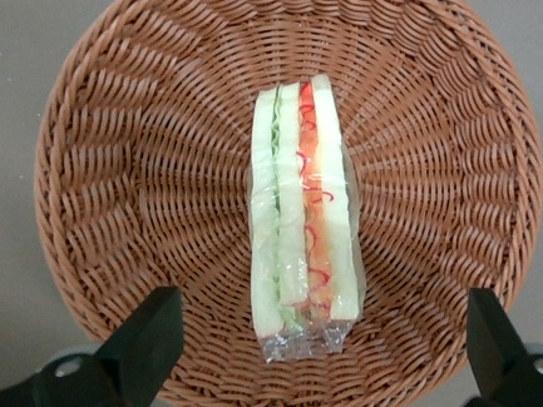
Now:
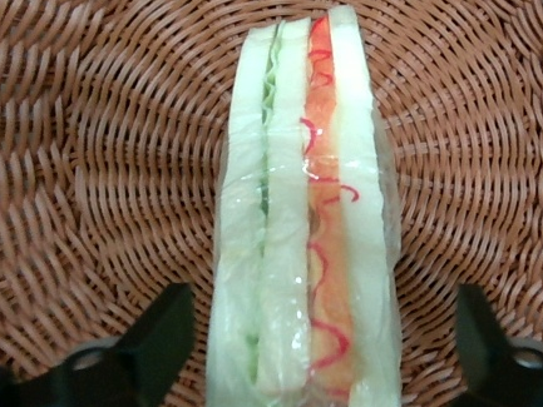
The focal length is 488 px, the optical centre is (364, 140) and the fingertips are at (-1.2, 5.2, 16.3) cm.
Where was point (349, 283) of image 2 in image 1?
[328, 246]
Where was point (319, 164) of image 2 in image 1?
[309, 180]
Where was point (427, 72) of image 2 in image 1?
[379, 114]
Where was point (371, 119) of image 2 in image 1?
[341, 150]
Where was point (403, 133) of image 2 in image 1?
[365, 156]
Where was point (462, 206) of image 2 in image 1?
[409, 204]
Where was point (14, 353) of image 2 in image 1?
[110, 315]
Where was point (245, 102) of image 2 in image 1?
[260, 142]
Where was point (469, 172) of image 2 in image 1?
[412, 180]
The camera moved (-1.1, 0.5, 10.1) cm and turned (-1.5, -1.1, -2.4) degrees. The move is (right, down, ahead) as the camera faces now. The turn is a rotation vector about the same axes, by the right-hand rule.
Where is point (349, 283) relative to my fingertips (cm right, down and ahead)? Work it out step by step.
Match in image 1: (328, 246)
Lens distortion: small
Without the rotation = (328, 246) rotated by (1.5, 1.1, 2.4) degrees = (333, 231)
Disparity in y = 231 - 283 = -52 px
Pixels from centre = 231 - 140 = 91 px
Depth = (focal length · move down - pixels from centre · move ahead) / disparity = (488 · 0.5 - 91 · 10.1) / (-52) = (244 - 919.1) / (-52) = -675.1 / (-52) = 13.0 cm
Right of the camera = (x - centre x) · depth / focal length = (349 - 364) · 13.0 / 488 = -0.4 cm
Down from the camera = (y - centre y) · depth / focal length = (283 - 140) · 13.0 / 488 = 3.8 cm
From the fingertips = (right, down, depth) - fingertips = (-0.4, 3.8, 13.0) - (-1.2, 5.2, 16.3) = (0.8, -1.4, -3.3) cm
Would closing now pinch that exact spot? no
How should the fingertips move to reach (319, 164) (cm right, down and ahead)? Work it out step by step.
Match in image 1: (309, 180)
Lens distortion: small
Without the rotation = (309, 180) rotated by (1.5, 1.1, 2.4) degrees = (317, 165)
Disparity in x = 317 - 319 = -2 px, too small to triangulate
Depth ≈ 14.5 cm
Right of the camera = (x - centre x) · depth / focal length = (319 - 364) · 14.5 / 488 = -1.3 cm
Down from the camera = (y - centre y) · depth / focal length = (164 - 140) · 14.5 / 488 = 0.7 cm
From the fingertips = (right, down, depth) - fingertips = (-1.3, 0.7, 14.5) - (-1.2, 5.2, 16.3) = (-0.1, -4.5, -1.8) cm
Would closing now pinch that exact spot? no
